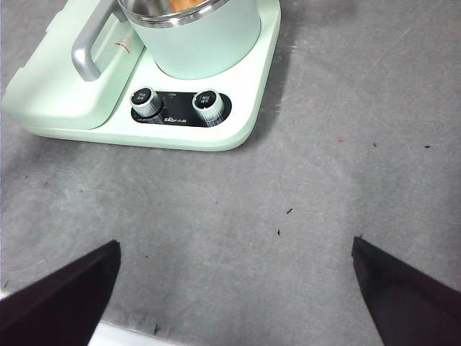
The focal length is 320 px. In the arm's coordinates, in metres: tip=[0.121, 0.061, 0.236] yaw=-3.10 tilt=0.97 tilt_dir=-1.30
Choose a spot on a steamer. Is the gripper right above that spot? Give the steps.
Steamer: pixel (201, 44)
Spot straight below the gripper: (310, 325)
Gap right in the picture ≈ -0.075 m
Gap up in the picture ≈ 0.276 m
Picture right, in the arm's axes = (cos(yaw), sin(yaw)) = (cos(-3.10), sin(-3.10)) = (-0.999, -0.042)
Picture up, in the arm's axes = (-sin(yaw), cos(yaw)) = (0.042, -0.999)
Move = gap right × picture right + gap up × picture up = -0.075 × (-0.999, -0.042) + 0.276 × (0.042, -0.999) = (0.087, -0.273) m
Target = tip + move = (0.121, 0.061) + (0.087, -0.273) = (0.208, -0.212) m
Length of the move = √(0.087² + (-0.273)²) = 0.287 m
Lined up (within 0.02 m)? 0.287 ≥ 0.02, so no
